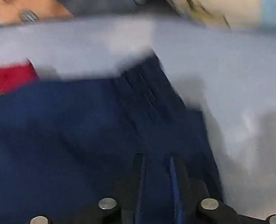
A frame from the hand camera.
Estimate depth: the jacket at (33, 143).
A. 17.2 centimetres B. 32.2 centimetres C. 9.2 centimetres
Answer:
A.
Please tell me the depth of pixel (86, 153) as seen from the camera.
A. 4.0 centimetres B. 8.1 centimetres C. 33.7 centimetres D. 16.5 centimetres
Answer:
D.
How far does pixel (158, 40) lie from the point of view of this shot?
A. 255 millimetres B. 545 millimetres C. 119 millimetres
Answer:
A.
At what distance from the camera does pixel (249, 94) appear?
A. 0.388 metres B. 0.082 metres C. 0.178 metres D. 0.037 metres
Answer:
C.
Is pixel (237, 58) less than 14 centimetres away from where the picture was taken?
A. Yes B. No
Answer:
B.
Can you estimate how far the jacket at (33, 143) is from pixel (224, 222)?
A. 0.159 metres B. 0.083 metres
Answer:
A.
